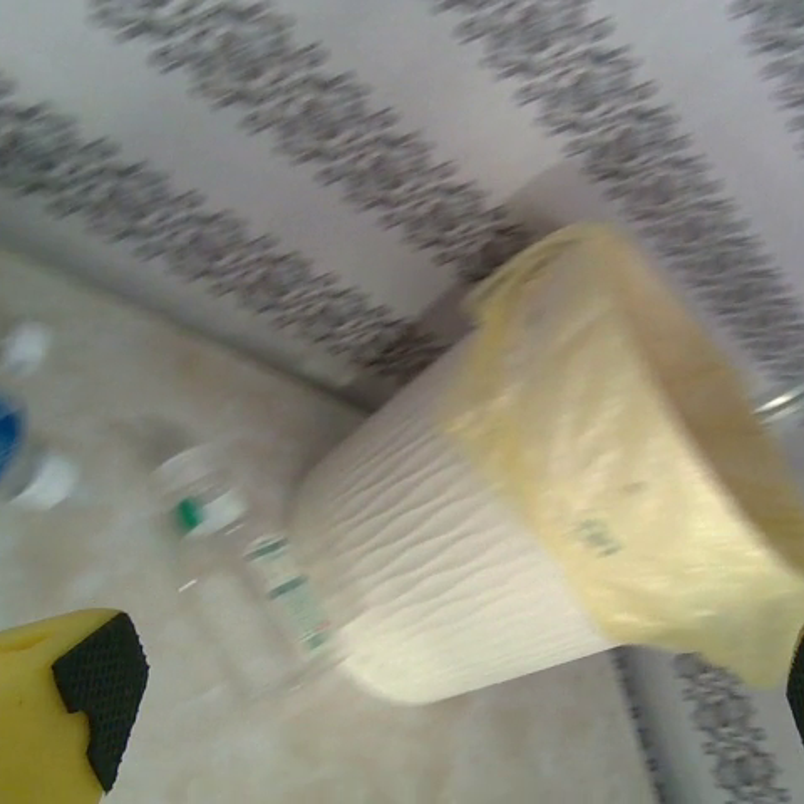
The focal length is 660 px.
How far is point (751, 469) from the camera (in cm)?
50.8
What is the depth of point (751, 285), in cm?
64.2
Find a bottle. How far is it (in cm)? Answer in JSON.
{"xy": [208, 506], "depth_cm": 40.5}
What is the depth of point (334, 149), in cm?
44.5
